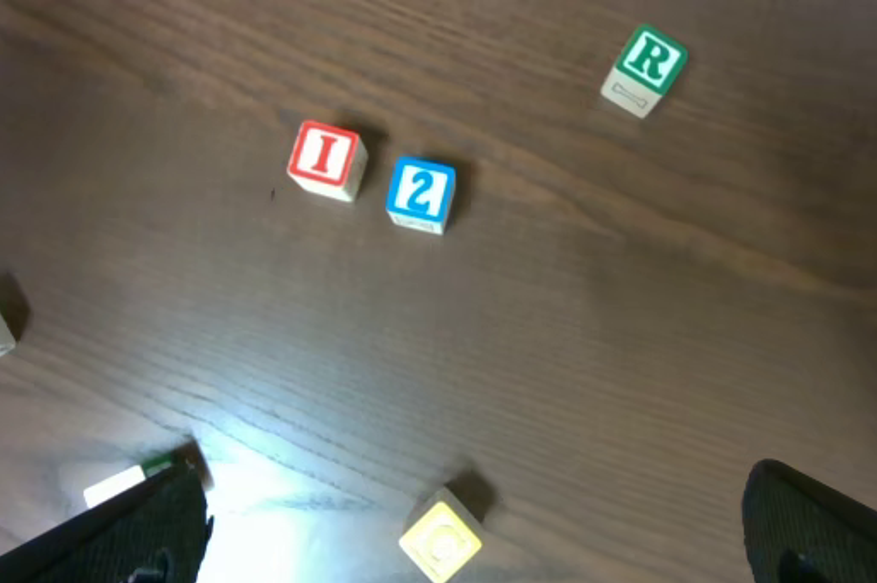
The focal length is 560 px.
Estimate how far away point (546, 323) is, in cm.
30.5
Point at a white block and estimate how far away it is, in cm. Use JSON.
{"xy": [423, 179], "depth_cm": 27.9}
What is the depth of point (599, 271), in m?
0.31
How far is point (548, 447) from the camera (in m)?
0.30
